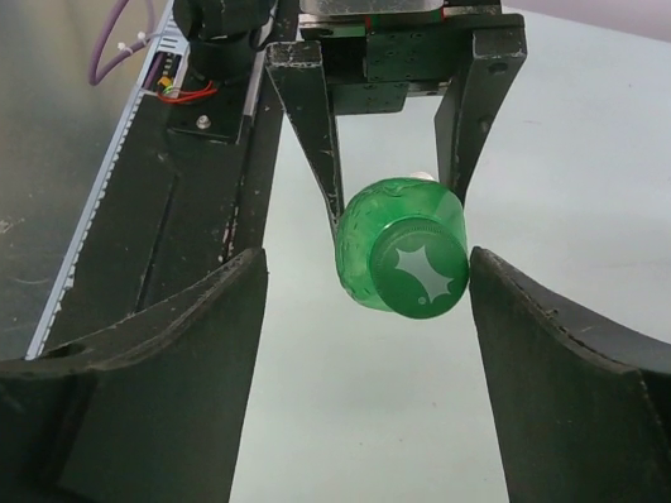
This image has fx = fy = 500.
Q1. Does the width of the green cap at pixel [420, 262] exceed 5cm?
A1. No.

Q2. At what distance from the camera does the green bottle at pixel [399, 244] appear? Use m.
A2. 0.149m.

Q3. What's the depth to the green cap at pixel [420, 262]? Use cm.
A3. 14.9cm.

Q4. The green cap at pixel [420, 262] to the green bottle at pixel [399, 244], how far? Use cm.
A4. 0.8cm.

